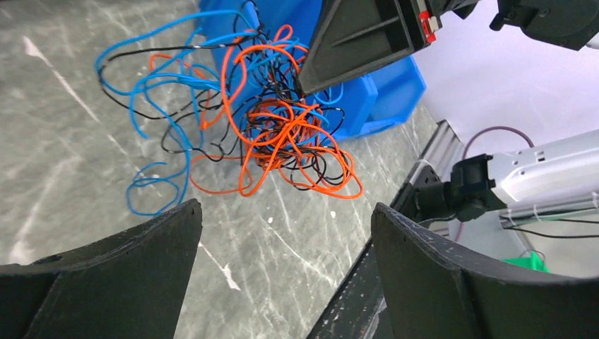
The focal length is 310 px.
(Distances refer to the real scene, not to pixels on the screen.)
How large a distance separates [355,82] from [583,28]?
22.3cm

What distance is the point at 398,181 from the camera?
567 mm

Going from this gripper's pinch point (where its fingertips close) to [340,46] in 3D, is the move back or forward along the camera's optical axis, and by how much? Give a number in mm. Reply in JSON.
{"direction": "forward", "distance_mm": 51}

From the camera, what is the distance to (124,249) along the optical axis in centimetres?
8.5

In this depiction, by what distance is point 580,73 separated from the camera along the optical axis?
558 mm

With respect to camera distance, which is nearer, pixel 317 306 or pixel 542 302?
pixel 542 302

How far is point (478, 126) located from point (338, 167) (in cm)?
44.0

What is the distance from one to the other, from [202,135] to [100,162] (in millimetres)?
109

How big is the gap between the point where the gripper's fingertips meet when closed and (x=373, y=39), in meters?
0.135

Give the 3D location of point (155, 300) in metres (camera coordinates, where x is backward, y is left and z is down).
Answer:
(-0.099, 0.047, 0.042)

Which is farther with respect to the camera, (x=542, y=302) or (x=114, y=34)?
(x=114, y=34)

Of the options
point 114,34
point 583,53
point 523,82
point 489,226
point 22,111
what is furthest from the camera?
point 489,226

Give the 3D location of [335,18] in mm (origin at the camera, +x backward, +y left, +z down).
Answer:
(-198, -24, -100)

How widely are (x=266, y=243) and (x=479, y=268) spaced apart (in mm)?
316

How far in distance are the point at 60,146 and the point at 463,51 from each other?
717 millimetres

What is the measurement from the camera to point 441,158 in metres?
0.680

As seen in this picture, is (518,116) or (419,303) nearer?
(419,303)

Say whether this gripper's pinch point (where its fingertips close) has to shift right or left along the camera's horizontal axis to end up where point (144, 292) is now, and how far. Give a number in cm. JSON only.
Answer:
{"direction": "left", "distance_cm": 4.1}

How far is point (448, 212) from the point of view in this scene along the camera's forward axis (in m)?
0.513

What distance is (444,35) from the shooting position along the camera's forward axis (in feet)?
2.129

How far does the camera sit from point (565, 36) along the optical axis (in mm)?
234

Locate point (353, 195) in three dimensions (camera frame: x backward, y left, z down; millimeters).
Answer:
(-485, -87, 38)

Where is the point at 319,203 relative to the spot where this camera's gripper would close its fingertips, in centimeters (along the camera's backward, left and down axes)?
(-28.9, -3.6, 2.8)

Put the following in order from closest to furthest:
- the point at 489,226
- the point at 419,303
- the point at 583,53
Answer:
the point at 419,303, the point at 583,53, the point at 489,226

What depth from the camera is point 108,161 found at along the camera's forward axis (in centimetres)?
29.6

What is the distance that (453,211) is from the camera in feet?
1.652

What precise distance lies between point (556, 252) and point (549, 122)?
21.09 inches
